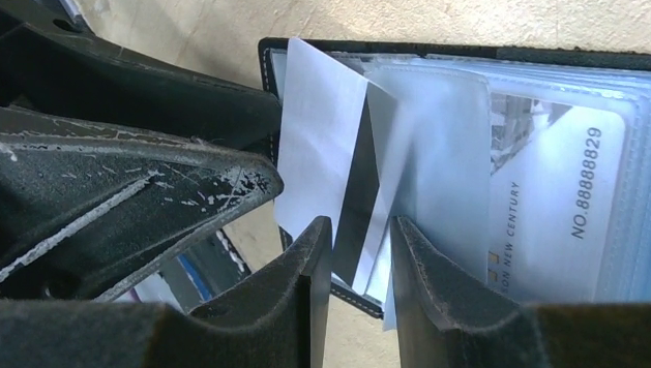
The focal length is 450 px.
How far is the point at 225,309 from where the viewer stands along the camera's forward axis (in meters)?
0.076

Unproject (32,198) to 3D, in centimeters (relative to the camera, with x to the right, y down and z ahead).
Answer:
(-7.8, 0.4, 12.7)

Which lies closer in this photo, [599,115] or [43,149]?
[599,115]

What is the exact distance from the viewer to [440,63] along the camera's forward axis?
0.118 meters

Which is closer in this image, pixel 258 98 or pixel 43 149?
pixel 43 149

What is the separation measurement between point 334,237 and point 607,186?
0.336 ft

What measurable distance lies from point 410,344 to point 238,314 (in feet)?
0.133

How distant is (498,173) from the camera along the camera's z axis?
0.344 ft

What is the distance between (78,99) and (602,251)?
16.9 cm

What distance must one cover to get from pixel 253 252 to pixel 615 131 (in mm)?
194

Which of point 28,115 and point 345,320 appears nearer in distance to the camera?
point 28,115

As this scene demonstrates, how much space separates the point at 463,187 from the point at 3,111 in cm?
11.7

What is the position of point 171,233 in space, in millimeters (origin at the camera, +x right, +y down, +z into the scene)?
(-46, 15, 139)

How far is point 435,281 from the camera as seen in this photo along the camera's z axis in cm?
8.8

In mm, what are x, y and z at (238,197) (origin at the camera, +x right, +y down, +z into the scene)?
(-25, 4, 134)

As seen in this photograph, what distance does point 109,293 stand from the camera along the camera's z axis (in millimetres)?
139

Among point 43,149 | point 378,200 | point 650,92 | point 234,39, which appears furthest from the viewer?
point 234,39

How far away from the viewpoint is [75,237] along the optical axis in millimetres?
135

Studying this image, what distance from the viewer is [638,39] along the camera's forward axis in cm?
8.5

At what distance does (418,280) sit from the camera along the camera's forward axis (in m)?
0.089

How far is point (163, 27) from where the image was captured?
0.236 m

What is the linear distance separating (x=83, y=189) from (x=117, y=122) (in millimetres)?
50

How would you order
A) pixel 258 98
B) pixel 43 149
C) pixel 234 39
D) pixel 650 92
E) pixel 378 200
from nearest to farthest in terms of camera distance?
1. pixel 650 92
2. pixel 43 149
3. pixel 378 200
4. pixel 258 98
5. pixel 234 39
